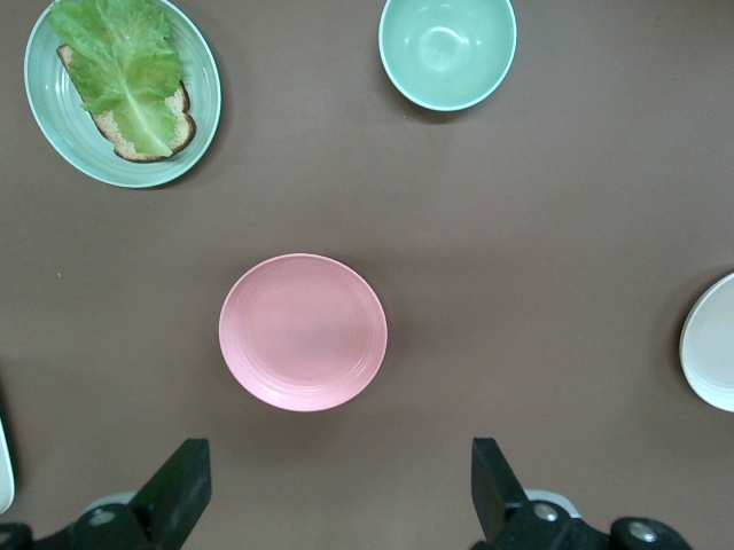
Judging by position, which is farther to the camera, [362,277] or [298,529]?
[298,529]

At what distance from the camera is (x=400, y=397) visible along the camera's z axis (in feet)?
1.872

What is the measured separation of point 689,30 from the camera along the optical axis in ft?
1.557

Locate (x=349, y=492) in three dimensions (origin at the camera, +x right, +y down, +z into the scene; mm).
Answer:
(-29, 289, 603)

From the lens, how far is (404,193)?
1.674ft

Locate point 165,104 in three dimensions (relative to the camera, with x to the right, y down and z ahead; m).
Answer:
(-0.216, -0.185, 0.465)

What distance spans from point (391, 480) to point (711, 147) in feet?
1.855

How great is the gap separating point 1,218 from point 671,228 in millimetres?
785

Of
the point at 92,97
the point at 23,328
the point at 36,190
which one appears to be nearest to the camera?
the point at 92,97

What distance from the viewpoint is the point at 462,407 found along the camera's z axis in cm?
57.5

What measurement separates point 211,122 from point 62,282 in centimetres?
26.9

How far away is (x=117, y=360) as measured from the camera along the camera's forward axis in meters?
0.552

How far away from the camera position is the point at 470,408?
0.576m

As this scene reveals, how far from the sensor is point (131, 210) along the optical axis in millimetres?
510

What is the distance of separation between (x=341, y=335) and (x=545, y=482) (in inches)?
13.83

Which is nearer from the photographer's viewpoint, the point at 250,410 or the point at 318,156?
the point at 318,156

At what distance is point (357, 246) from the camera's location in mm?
525

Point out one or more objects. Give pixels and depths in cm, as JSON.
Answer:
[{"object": "pink plate", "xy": [303, 334], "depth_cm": 54.7}]
